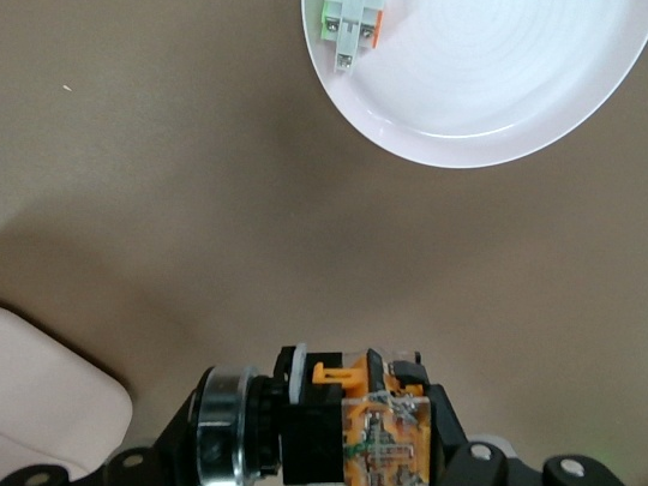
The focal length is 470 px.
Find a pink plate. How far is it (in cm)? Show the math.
Location: (539, 89)
Endpoints: (311, 57), (637, 57)
Size in pixels = 637 - 311 = 326 px
Physical size ≈ 17.9 cm
Depth = focal length · physical size / size in pixels = 470 · 17.9 / 326 = 25.8 cm
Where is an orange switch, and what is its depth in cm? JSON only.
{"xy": [375, 442], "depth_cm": 12.4}
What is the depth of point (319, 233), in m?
0.352
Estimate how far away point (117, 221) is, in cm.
35.8
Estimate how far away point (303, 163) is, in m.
0.321
